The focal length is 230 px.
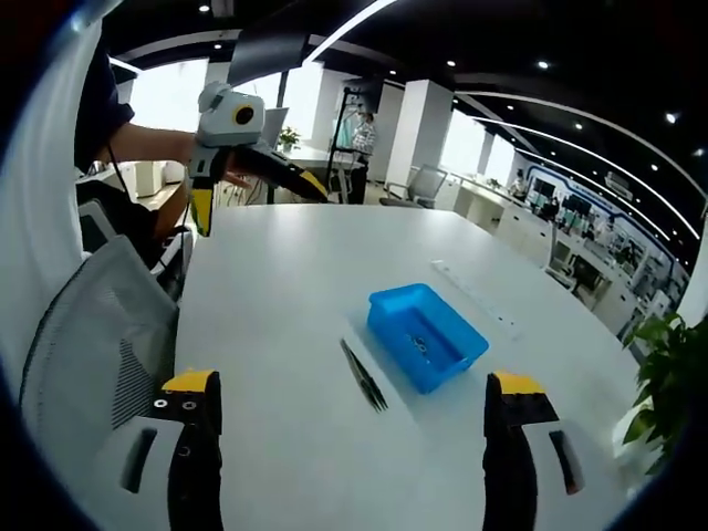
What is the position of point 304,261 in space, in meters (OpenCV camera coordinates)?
(-0.109, -0.019, 0.493)

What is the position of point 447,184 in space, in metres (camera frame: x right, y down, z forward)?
(1.288, -1.211, 2.940)

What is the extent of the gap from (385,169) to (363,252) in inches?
174.49

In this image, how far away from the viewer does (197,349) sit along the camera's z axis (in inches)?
9.98

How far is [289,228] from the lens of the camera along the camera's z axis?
0.62 m

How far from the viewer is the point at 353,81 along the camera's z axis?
4.981 ft

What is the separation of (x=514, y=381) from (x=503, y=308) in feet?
1.60

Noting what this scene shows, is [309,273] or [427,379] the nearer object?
[427,379]

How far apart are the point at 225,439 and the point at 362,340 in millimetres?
236

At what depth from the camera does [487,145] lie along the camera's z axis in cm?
463.6

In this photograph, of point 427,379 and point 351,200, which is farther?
point 351,200

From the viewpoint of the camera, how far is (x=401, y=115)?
374.3 centimetres

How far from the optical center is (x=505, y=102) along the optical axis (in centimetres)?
293.0

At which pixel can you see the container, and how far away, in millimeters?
(427, 337), 360 millimeters

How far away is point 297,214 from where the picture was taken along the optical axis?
72.5 cm

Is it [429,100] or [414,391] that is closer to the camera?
[414,391]

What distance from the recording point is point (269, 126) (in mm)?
754

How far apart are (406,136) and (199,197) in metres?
4.43
